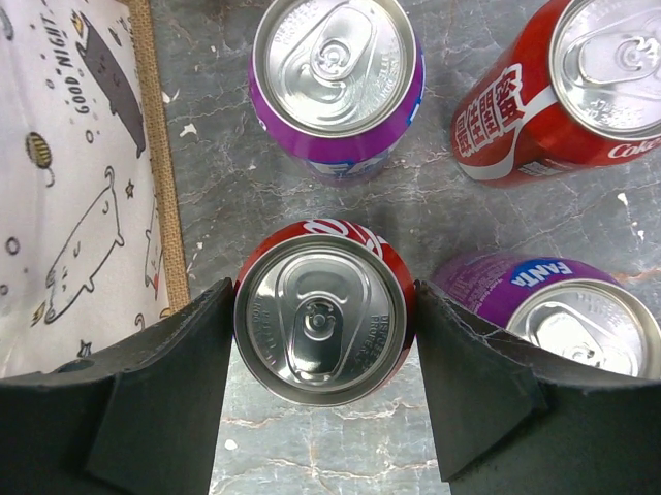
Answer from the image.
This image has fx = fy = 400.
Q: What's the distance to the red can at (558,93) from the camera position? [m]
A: 0.129 meters
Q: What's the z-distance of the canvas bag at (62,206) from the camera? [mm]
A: 139 millimeters
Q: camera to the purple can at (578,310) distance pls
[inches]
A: 5.2 inches
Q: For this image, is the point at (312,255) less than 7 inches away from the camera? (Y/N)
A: Y
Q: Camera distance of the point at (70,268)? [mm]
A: 151 millimeters
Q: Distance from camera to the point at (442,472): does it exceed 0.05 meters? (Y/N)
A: Y
